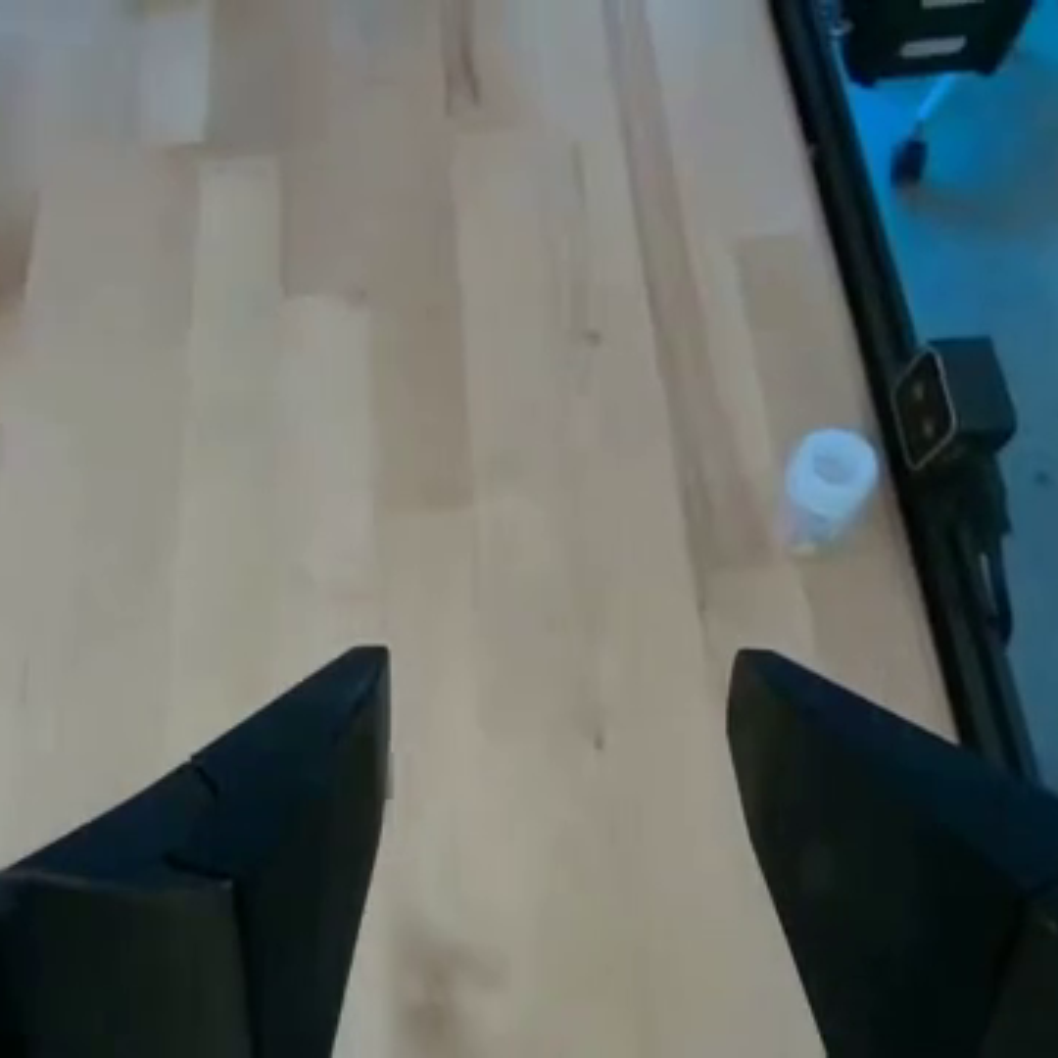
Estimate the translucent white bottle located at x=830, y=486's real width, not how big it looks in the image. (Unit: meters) The span of the translucent white bottle located at x=830, y=486 from edge to edge is 0.033 meters.
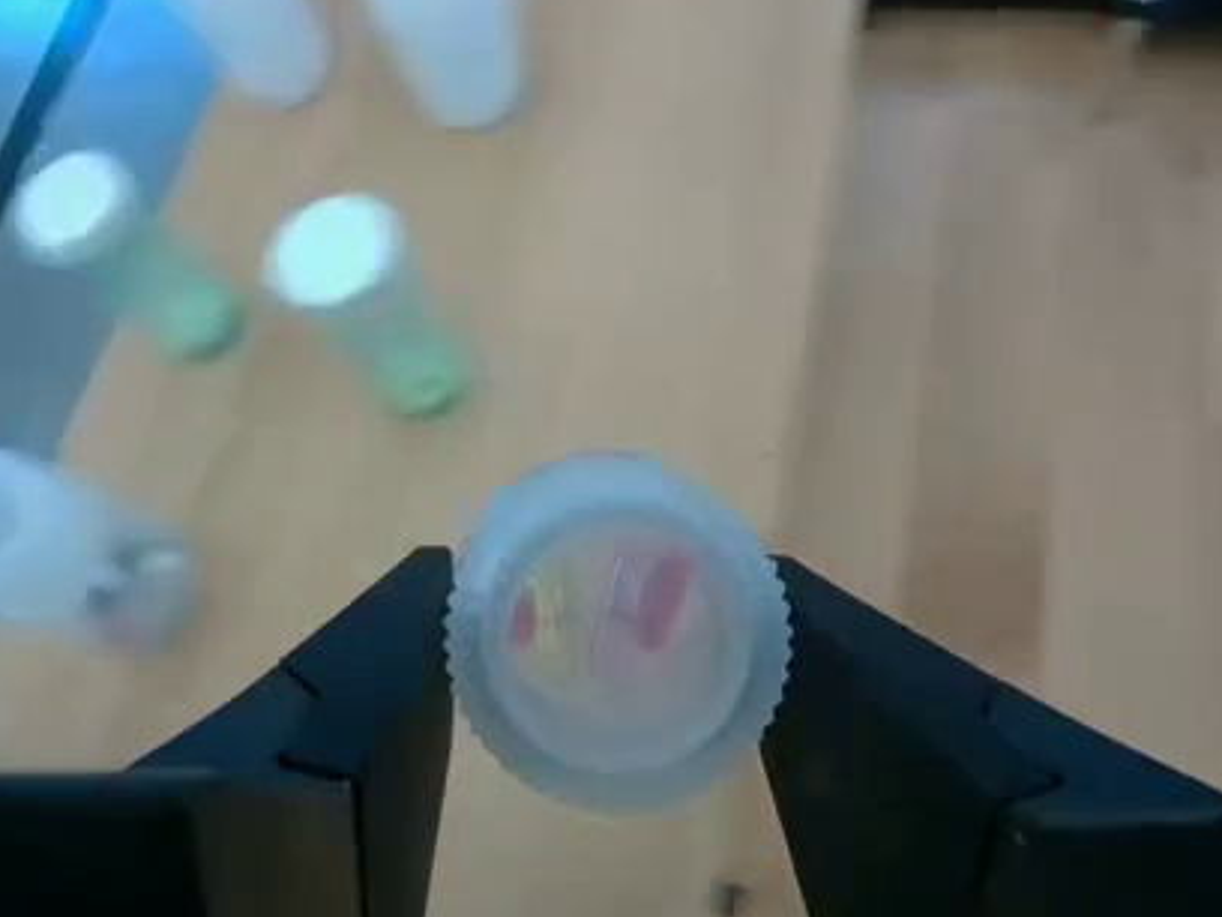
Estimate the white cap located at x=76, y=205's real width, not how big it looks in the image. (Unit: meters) The span of the white cap located at x=76, y=205 from edge to edge is 0.030 meters.
